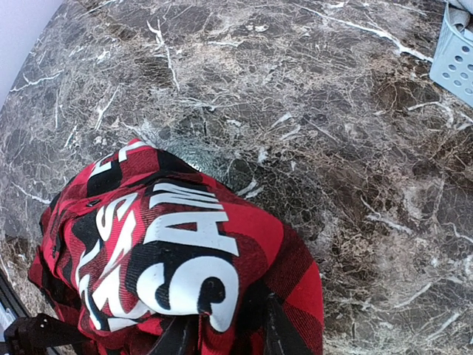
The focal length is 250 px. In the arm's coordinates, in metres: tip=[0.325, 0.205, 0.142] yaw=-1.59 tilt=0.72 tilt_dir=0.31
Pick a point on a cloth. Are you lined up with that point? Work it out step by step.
Cloth: pixel (157, 268)
Where the gripper would land if it went straight down: (230, 306)
Error right in the picture ≈ -0.016 m
Error up in the picture ≈ 0.019 m
Picture right, in the arm's axes = (cos(yaw), sin(yaw)) = (cos(-1.59), sin(-1.59)) = (-0.019, -1.000)
Picture up, in the arm's axes = (-sin(yaw), cos(yaw)) = (1.000, -0.019)
Move = error right * picture right + error up * picture up = -0.016 * (-0.019, -1.000) + 0.019 * (1.000, -0.019) = (0.019, 0.016) m
Goal = tip + move = (0.325, 0.205) + (0.019, 0.016) = (0.344, 0.221) m
Length of the move = sqrt(0.019^2 + 0.016^2) = 0.025 m
Lined up (within 0.02 m)? 0.025 >= 0.02, so no
